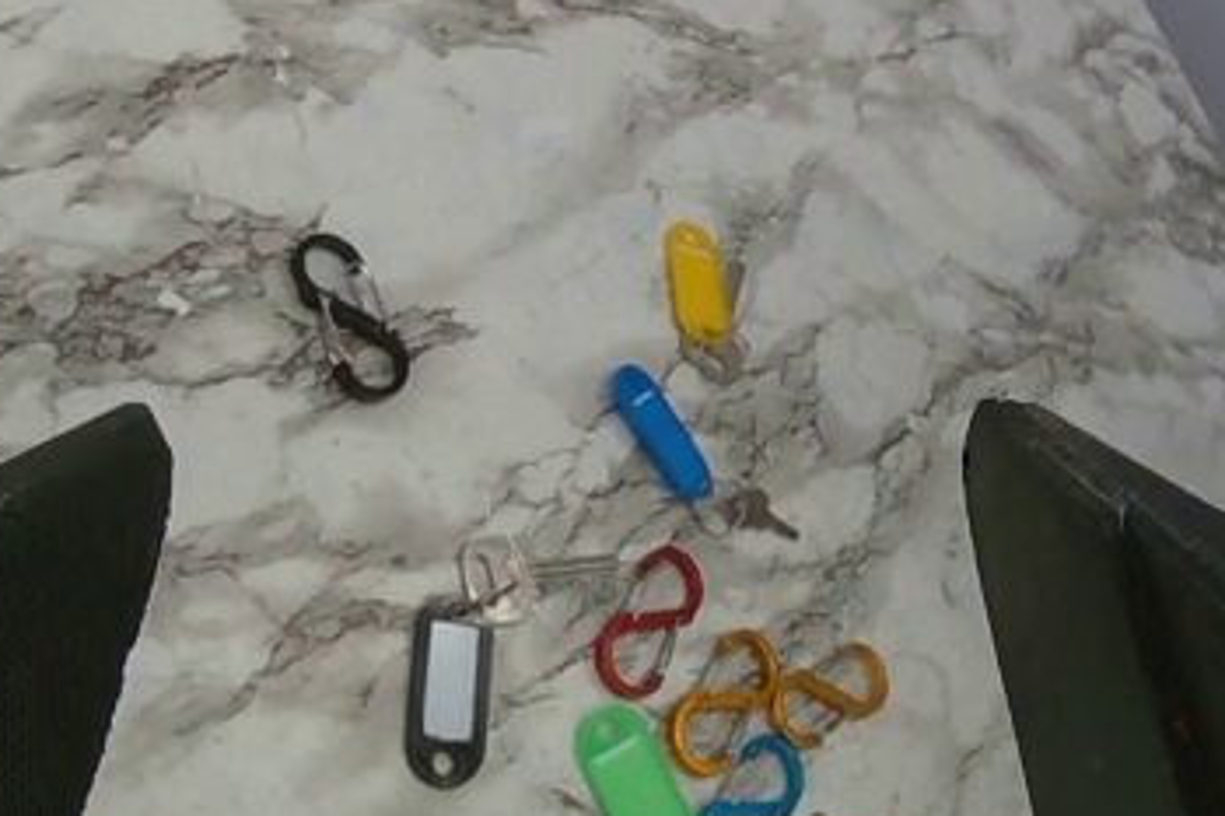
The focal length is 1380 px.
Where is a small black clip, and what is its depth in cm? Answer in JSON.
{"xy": [358, 313], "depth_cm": 38.5}
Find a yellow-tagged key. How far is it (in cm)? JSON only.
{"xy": [694, 260], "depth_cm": 47.9}
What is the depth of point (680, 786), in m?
0.385
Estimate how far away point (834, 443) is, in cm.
48.6
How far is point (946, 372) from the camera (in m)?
0.542
